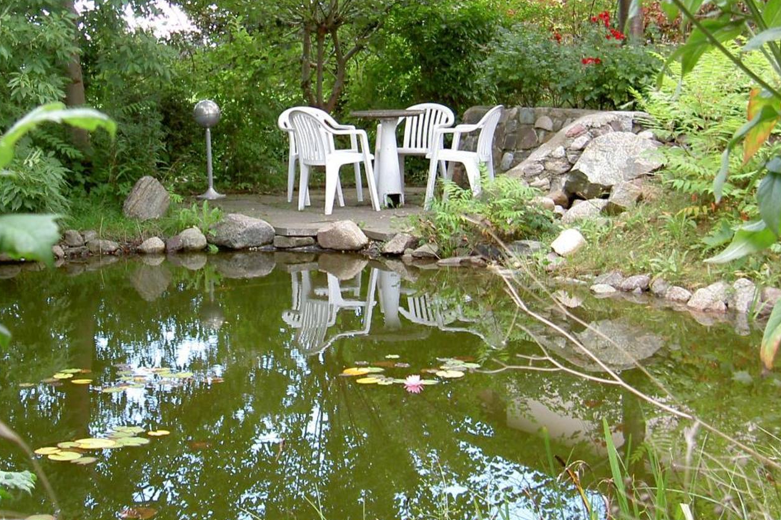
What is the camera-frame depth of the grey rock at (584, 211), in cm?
730.1
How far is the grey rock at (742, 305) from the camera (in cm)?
550.4
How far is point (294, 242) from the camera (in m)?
8.180
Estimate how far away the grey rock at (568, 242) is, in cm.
674.6
